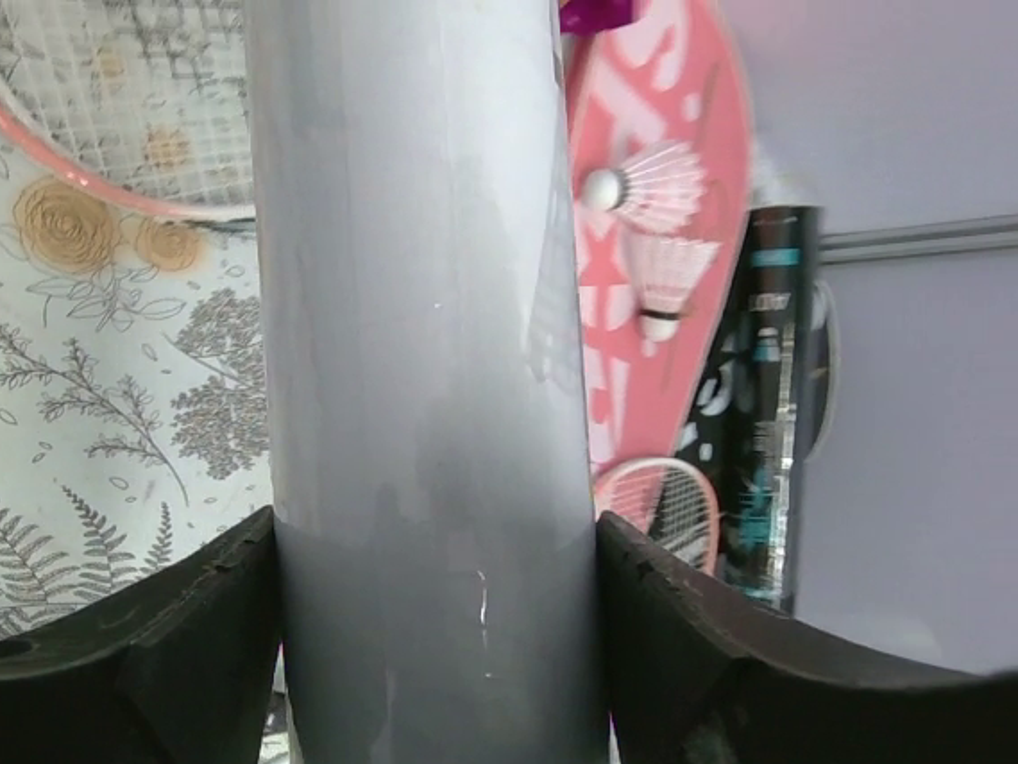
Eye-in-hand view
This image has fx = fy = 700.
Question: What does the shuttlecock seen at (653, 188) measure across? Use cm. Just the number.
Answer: 7.0

